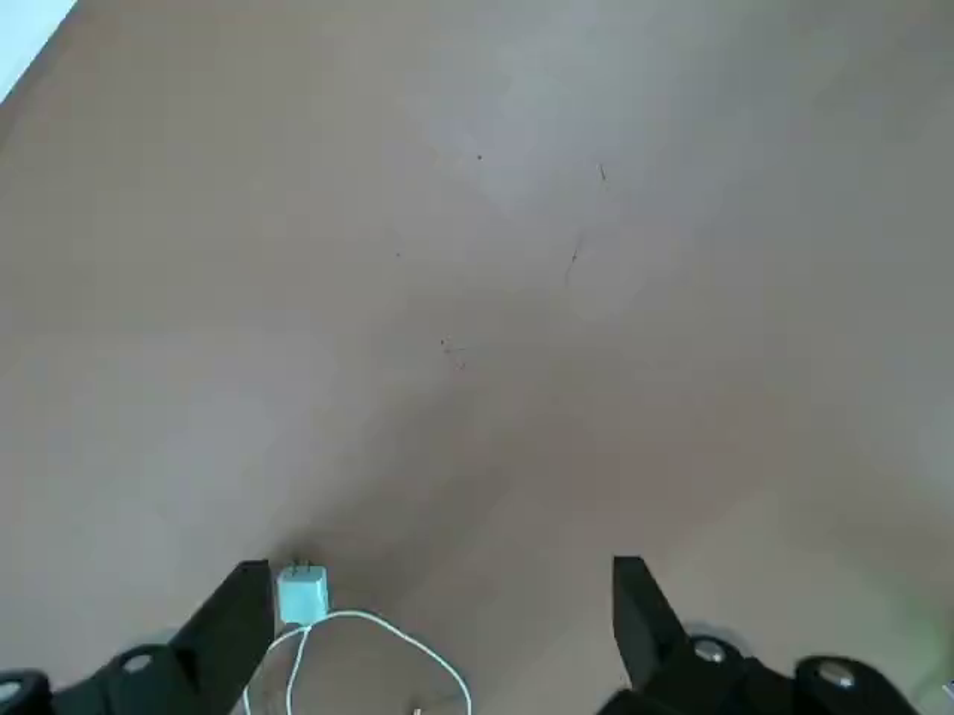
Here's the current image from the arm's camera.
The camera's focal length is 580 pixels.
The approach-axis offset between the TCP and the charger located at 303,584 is 35.0 cm.
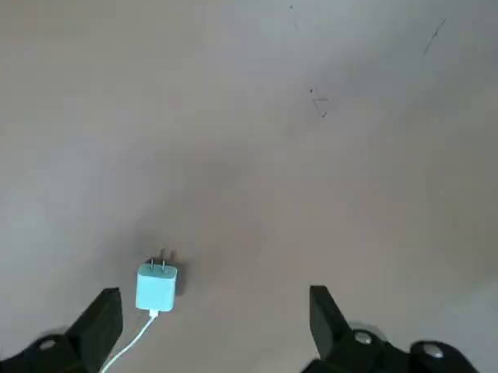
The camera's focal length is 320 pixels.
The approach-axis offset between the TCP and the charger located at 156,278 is 18.4 cm.
